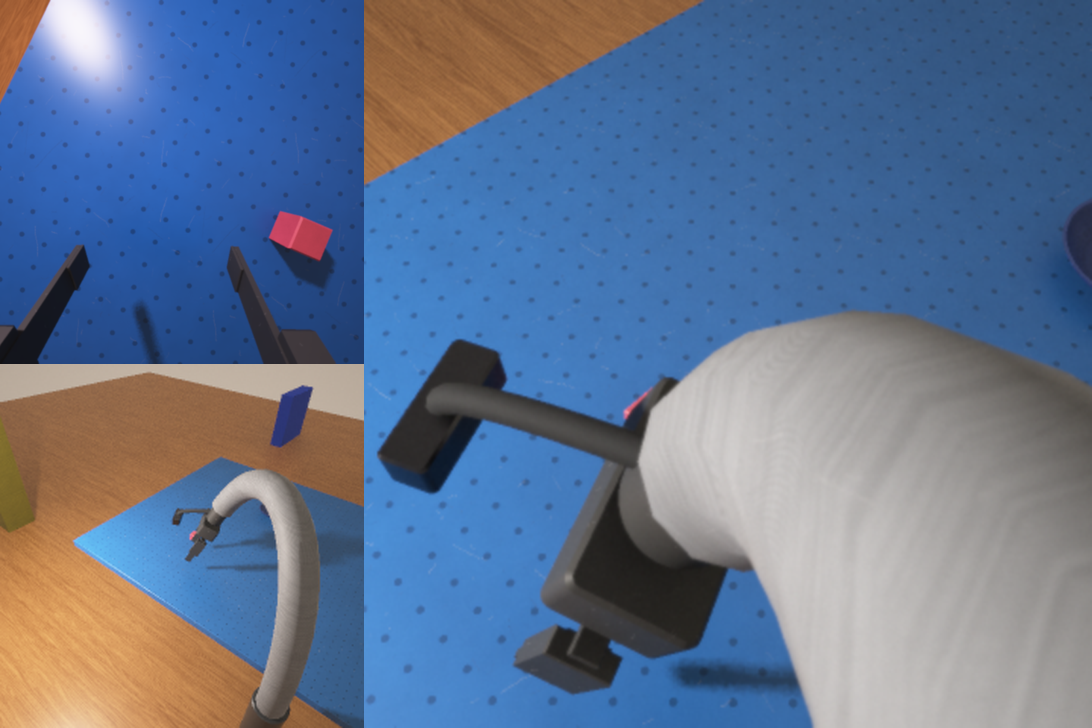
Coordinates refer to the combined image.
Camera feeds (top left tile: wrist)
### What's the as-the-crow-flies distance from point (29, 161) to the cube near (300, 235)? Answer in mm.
257 mm

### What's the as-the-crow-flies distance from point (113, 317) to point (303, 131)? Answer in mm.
265 mm

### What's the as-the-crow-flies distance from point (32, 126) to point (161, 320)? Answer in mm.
232 mm

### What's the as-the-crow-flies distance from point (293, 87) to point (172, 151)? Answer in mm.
138 mm

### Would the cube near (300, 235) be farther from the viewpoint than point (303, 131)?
No

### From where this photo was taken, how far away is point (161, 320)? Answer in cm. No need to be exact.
16 cm

